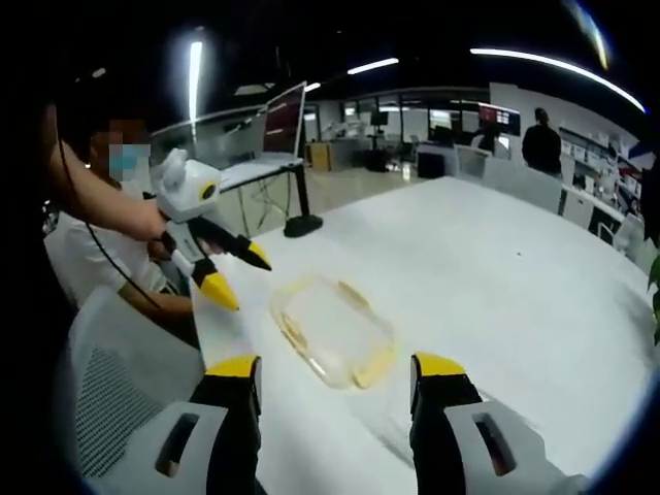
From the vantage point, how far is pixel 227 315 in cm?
30.5

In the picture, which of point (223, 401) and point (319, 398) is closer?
point (223, 401)

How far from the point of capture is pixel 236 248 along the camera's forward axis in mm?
290

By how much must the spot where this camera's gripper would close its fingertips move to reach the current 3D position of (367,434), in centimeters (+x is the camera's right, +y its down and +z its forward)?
(2.1, 11.7, 2.6)

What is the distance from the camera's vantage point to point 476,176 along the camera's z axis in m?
1.684

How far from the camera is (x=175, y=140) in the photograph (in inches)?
149.75

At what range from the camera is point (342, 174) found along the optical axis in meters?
4.359

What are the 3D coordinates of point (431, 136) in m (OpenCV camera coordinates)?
(2.217, -2.666, 4.071)

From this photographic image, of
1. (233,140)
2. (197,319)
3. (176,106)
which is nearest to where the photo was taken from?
(197,319)

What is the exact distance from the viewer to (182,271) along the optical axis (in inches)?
8.00

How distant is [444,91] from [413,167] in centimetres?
217.9

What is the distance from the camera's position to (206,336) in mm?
267

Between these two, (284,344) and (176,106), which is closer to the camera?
(284,344)

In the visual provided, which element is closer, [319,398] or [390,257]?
[319,398]

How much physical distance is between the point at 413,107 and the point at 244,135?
411.9 cm

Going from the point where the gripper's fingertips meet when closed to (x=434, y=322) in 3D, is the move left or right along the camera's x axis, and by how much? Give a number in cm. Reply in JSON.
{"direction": "right", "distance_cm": 12.6}

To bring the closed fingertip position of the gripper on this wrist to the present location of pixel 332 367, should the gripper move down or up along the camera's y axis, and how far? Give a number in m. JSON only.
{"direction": "down", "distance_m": 0.074}

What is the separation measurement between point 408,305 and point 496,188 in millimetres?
955

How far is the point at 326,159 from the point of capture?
4.508 m

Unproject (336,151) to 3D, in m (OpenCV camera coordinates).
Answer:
(0.069, -2.273, 4.435)

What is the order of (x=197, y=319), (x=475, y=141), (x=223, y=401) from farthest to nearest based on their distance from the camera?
(x=475, y=141)
(x=197, y=319)
(x=223, y=401)

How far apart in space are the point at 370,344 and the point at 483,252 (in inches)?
13.10

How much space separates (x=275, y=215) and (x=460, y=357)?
3.017 ft

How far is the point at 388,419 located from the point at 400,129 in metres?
5.471

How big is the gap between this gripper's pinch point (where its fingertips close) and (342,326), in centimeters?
15.6

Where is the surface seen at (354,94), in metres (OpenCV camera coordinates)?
(0.529, -4.100, 4.488)

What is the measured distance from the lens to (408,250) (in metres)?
0.424
